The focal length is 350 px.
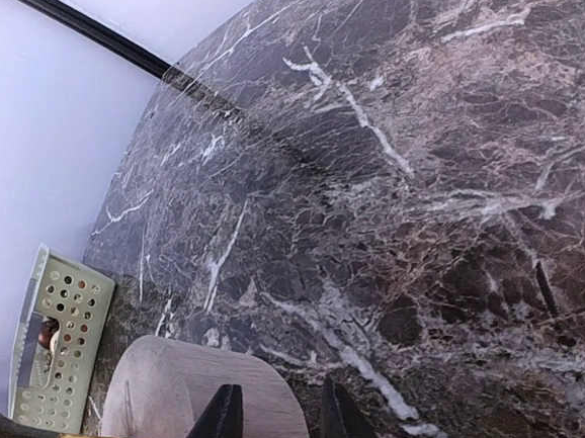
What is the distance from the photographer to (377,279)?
0.403ft

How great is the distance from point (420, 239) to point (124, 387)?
0.135 metres

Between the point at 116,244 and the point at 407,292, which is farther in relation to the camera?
the point at 116,244

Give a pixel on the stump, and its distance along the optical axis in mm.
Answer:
(182, 396), 96 mm

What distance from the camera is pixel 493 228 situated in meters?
0.098

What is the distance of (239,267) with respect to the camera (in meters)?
0.186

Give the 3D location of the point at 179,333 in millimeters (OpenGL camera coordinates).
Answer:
(-72, -73, -205)

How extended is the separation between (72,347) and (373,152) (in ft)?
1.104

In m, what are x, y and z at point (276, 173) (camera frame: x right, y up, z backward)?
(-0.009, 0.026, -0.195)

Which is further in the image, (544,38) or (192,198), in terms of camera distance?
(192,198)

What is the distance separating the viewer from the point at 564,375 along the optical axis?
0.215 ft

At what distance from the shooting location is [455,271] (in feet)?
0.334

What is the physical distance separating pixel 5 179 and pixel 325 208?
62.9 cm

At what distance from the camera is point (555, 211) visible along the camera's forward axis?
84 millimetres

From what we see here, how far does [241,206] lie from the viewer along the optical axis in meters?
0.208

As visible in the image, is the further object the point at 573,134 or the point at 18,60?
the point at 18,60

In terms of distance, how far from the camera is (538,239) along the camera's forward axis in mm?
85

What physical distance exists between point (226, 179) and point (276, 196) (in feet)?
0.214
